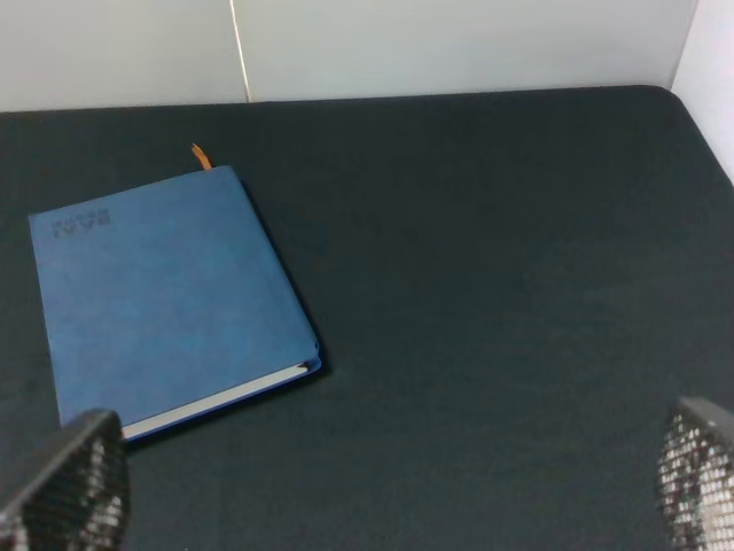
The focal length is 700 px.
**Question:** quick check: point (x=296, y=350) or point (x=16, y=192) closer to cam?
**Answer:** Point (x=296, y=350)

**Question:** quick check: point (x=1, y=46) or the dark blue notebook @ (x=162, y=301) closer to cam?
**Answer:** The dark blue notebook @ (x=162, y=301)

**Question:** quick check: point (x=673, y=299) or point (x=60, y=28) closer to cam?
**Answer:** Point (x=673, y=299)

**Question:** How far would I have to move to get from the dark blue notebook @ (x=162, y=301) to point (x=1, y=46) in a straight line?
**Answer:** 32.6 centimetres

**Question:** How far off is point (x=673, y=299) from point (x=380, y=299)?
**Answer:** 20.3 centimetres

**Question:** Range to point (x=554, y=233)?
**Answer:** 53.1 centimetres

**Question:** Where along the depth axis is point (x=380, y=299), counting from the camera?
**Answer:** 48.5 centimetres

